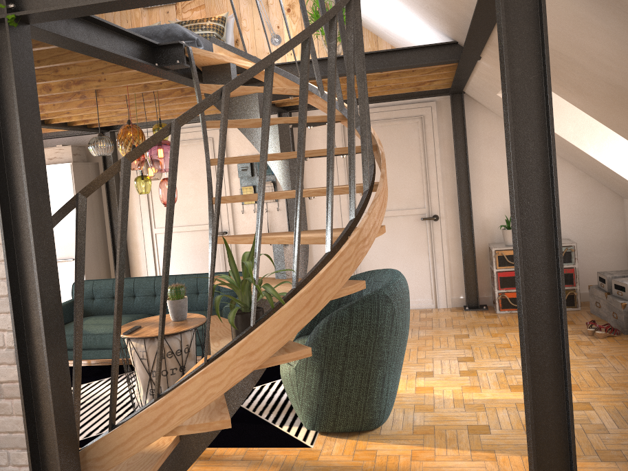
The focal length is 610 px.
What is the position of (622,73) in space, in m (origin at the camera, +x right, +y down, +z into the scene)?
(1.39, -0.73, 2.71)

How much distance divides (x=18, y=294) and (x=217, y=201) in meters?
0.86

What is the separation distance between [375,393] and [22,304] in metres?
2.16

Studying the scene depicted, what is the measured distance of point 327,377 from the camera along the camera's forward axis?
3.75 meters

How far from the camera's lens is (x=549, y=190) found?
6.63 feet

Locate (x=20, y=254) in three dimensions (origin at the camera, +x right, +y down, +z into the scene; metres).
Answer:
(-1.16, 0.07, 2.42)

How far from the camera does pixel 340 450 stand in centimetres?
369

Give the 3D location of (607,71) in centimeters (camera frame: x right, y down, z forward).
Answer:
(137, -77, 282)

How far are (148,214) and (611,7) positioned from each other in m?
6.14

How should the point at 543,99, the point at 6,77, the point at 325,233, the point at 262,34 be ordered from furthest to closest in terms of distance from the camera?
the point at 262,34 > the point at 325,233 > the point at 6,77 > the point at 543,99

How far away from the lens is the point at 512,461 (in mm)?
3388

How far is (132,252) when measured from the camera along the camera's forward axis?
7.54 metres

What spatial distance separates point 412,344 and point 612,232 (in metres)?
2.63

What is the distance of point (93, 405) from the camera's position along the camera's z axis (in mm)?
4829

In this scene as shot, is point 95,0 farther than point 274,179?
No

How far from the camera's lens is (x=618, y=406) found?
3.95m

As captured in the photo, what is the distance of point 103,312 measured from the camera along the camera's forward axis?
19.8 ft

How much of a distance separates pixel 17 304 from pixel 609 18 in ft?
8.25

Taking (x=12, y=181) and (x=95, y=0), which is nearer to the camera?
(x=95, y=0)

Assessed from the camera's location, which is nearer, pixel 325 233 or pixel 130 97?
pixel 325 233

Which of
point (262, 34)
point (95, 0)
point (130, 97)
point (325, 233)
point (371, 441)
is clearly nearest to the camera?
point (95, 0)

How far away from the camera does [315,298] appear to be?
2740 mm

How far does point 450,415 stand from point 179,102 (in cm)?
345
